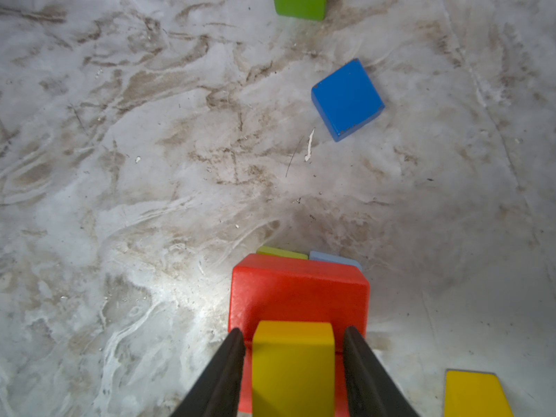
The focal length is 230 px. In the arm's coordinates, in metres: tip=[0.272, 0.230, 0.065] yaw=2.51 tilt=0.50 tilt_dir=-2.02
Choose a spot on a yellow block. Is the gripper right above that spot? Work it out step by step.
Yellow block: at (293, 346)
Where the gripper would land: (291, 340)
Gap right in the image ≈ 0.002 m
Gap up in the image ≈ 0.003 m
Image right, in the arm's axes = (cos(yaw), sin(yaw)) = (cos(2.51), sin(2.51)) = (-0.807, 0.590)
Image up, in the arm's axes = (-sin(yaw), cos(yaw)) = (-0.590, -0.807)
Move = gap right × image right + gap up × image up = 0.002 × (-0.807, 0.590) + 0.003 × (-0.590, -0.807) = (-0.003, -0.001) m
New position = tip + move = (0.272, 0.230) + (-0.003, -0.001) = (0.269, 0.229) m
Distance to move = √((-0.003)² + (-0.001)²) = 0.003 m
Lined up (within 0.02 m)? 0.003 < 0.02, so yes
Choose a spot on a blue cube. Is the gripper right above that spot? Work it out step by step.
Blue cube: at (346, 99)
Where the gripper would land: (291, 340)
Gap right in the image ≈ 0.027 m
Gap up in the image ≈ 0.105 m
Image right, in the arm's axes = (cos(yaw), sin(yaw)) = (cos(2.51), sin(2.51)) = (-0.807, 0.590)
Image up, in the arm's axes = (-sin(yaw), cos(yaw)) = (-0.590, -0.807)
Move = gap right × image right + gap up × image up = 0.027 × (-0.807, 0.590) + 0.105 × (-0.590, -0.807) = (-0.084, -0.069) m
New position = tip + move = (0.272, 0.230) + (-0.084, -0.069) = (0.188, 0.161) m
Distance to move = √((-0.084)² + (-0.069)²) = 0.109 m
Lined up (within 0.02 m)? 0.109 ≥ 0.02, so no
